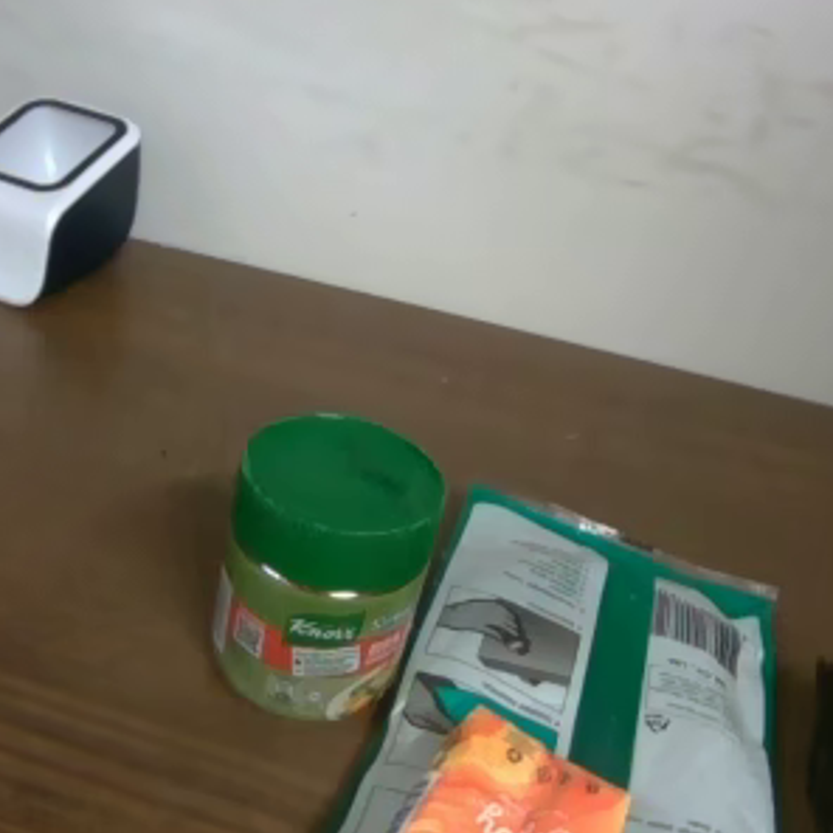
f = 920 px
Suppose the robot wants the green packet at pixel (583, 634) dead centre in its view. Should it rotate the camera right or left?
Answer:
right
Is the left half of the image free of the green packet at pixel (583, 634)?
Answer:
yes
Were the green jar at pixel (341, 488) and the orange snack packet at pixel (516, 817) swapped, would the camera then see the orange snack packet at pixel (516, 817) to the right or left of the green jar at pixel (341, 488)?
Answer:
left
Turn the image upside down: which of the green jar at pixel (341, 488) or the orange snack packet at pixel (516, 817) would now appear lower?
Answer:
the green jar
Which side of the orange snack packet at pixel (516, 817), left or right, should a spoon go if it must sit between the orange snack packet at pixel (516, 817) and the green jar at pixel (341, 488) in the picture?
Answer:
left
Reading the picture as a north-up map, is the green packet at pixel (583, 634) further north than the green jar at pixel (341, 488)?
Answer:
no
